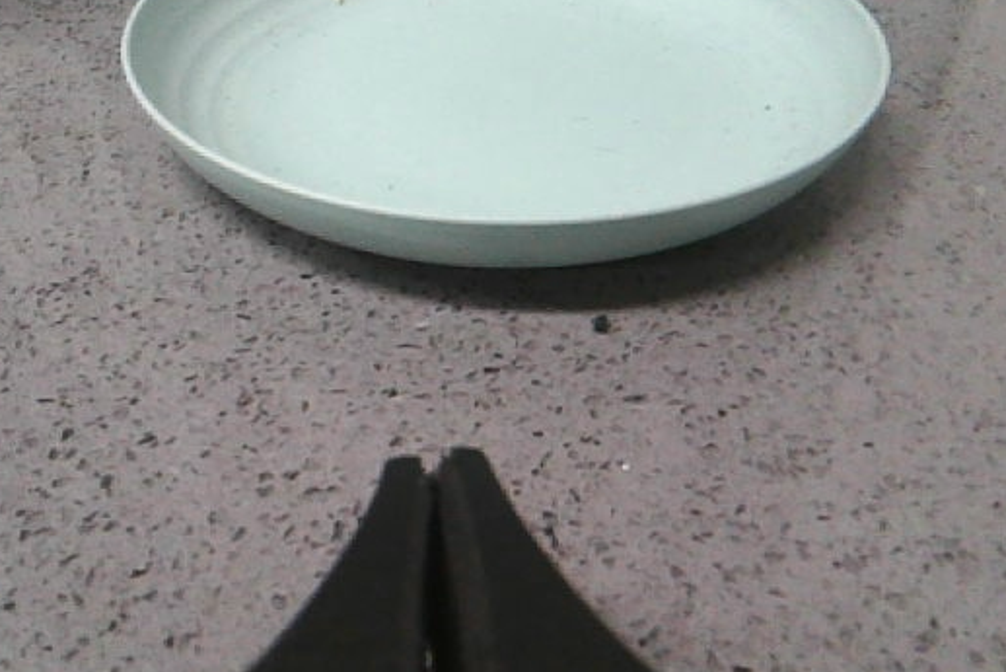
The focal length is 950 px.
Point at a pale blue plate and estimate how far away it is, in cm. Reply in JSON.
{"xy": [444, 80], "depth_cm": 28.0}
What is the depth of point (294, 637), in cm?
7.6
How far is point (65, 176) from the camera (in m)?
0.25
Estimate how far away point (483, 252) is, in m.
0.19
